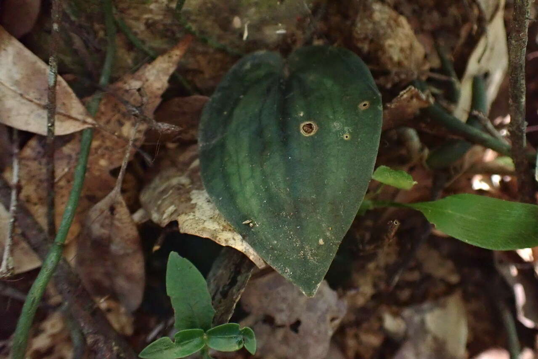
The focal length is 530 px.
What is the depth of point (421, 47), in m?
0.236
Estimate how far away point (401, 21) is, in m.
0.228
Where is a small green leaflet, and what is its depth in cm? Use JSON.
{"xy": [188, 294], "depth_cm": 16.6}
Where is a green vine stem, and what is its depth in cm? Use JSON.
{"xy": [465, 127], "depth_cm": 21.2}
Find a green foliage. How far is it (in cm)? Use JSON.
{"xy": [293, 154], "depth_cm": 17.6}
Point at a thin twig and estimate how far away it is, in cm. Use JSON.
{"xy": [126, 158], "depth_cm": 18.9}
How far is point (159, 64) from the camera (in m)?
0.208
